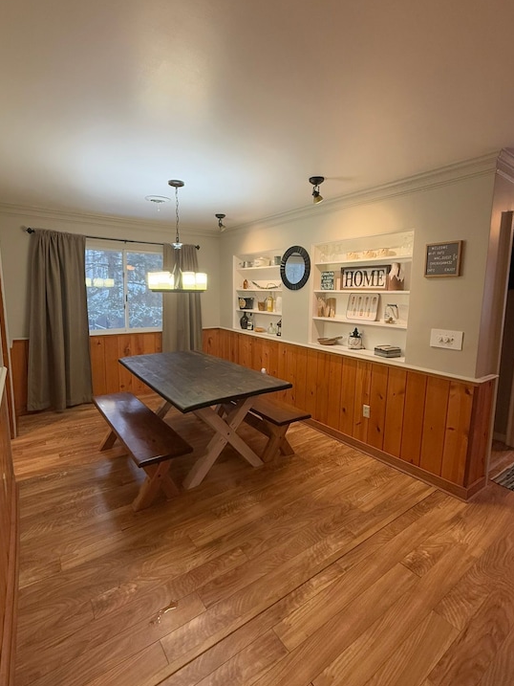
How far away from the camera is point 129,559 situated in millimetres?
1907

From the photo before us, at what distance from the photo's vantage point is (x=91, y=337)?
4.32m

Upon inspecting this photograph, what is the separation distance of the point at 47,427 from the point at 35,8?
140 inches

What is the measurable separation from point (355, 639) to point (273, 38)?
7.99ft

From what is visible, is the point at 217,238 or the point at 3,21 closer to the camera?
the point at 3,21

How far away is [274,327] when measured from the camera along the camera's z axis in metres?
4.46

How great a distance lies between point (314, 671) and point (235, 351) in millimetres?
3950

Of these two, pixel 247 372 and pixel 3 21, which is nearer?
pixel 3 21

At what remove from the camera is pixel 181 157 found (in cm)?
231

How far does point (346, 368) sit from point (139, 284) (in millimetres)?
3064

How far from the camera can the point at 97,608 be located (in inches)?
63.9

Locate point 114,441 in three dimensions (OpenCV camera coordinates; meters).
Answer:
(-1.33, 0.91, 3.18)

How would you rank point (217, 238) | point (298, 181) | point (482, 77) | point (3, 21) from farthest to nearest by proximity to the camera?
point (217, 238) > point (298, 181) > point (482, 77) > point (3, 21)

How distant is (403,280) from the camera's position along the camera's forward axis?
297 centimetres

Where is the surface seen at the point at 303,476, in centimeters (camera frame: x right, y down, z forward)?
(37, 106, 272)

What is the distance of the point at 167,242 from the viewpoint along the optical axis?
4791mm

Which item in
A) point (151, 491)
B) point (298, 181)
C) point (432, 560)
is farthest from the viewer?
point (298, 181)

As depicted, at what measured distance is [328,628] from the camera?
5.06 feet

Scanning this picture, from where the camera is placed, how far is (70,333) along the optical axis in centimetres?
405

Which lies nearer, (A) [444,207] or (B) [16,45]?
(B) [16,45]

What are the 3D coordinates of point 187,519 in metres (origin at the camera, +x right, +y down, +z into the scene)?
(-0.45, 1.14, 2.23)

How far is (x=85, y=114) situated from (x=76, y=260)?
2585 millimetres

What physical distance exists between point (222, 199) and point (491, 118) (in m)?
2.30
